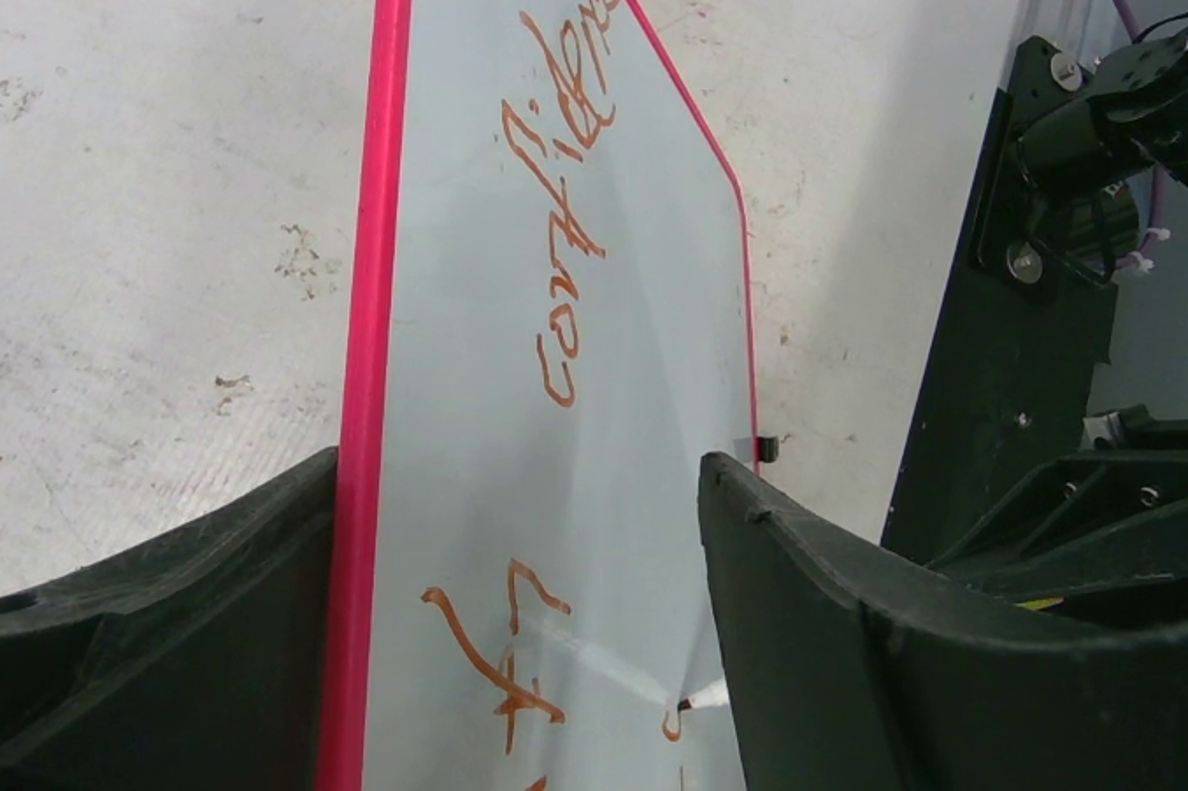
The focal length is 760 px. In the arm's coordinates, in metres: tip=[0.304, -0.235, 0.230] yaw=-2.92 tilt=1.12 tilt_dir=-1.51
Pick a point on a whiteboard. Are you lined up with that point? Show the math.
Whiteboard: at (550, 374)
Going straight down, the gripper lands at: (501, 474)
Error right in the image ~ 0.018 m
Error up in the image ~ 0.028 m
Image right, in the arm's axes = (cos(yaw), sin(yaw)) = (cos(-2.92), sin(-2.92)) = (-0.976, -0.220)
Image up, in the arm's axes = (-sin(yaw), cos(yaw)) = (0.220, -0.976)
Move = error right * image right + error up * image up = 0.018 * (-0.976, -0.220) + 0.028 * (0.220, -0.976) = (-0.011, -0.031) m
Goal = tip + move = (0.304, -0.235) + (-0.011, -0.031) = (0.293, -0.266) m
Distance to move = sqrt((-0.011)**2 + (-0.031)**2) = 0.033 m
Lined up (within 0.02 m)? 0.033 >= 0.02, so no
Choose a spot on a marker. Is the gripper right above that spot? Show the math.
Marker: at (695, 702)
Going straight down, the gripper lands at: (501, 474)
Error right in the image ~ 0.094 m
Error up in the image ~ -0.069 m
Image right, in the arm's axes = (cos(yaw), sin(yaw)) = (cos(-2.92), sin(-2.92)) = (-0.976, -0.220)
Image up, in the arm's axes = (-sin(yaw), cos(yaw)) = (0.220, -0.976)
Move = error right * image right + error up * image up = 0.094 * (-0.976, -0.220) + (-0.069) * (0.220, -0.976) = (-0.107, 0.047) m
Goal = tip + move = (0.304, -0.235) + (-0.107, 0.047) = (0.197, -0.188) m
Distance to move = sqrt((-0.107)**2 + 0.047**2) = 0.117 m
Lined up (within 0.02 m)? 0.117 >= 0.02, so no
